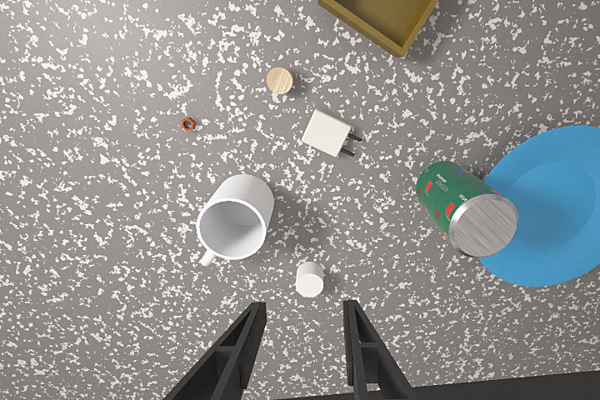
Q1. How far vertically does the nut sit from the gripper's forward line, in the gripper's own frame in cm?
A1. 6.0 centimetres up

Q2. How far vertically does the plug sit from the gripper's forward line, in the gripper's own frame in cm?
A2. 5.0 centimetres up

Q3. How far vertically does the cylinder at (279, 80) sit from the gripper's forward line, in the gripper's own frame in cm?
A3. 10.5 centimetres up

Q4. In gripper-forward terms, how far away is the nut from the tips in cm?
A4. approximately 28.4 centimetres

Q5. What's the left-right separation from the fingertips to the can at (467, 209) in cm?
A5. 13.3 centimetres to the right

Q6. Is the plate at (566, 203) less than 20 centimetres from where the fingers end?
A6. nope

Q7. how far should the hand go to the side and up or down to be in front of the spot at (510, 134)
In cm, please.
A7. 22.5 centimetres to the right and 4.8 centimetres up

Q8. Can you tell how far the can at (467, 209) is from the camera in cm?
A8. approximately 31.3 centimetres

